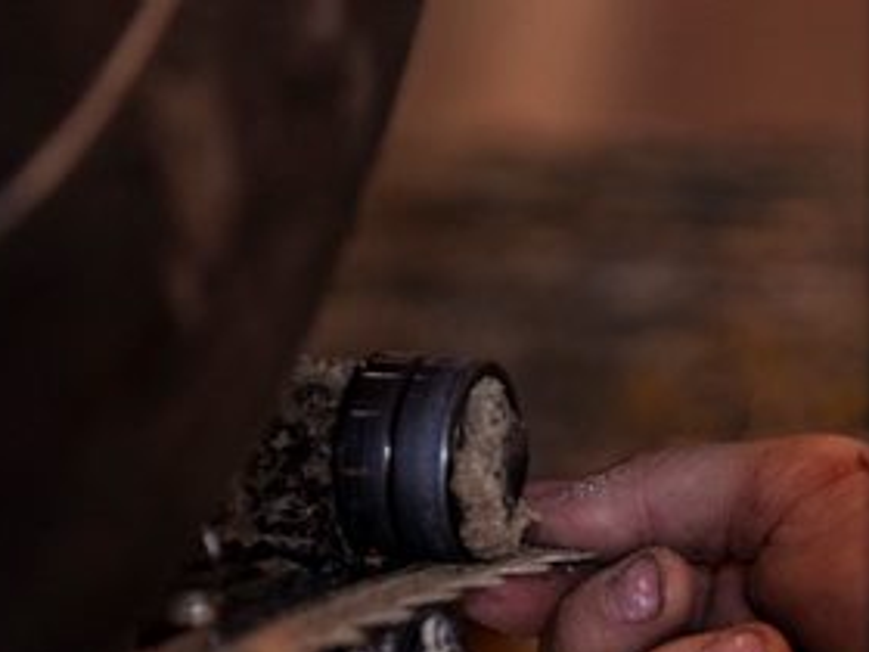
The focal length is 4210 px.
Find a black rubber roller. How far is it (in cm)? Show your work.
Position in the image: (414, 454)
Endpoints: (392, 557), (436, 358)
Span in the image = sqrt((436 - 392)^2 + (557 - 358)^2) = 204 px
True span: about 3.9 cm
Depth = focal length * true span / span in the image = 4210 * 3.9 / 204 = 80.5 cm
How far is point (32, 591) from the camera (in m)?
0.648
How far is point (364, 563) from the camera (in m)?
0.817
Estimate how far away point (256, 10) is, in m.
0.674
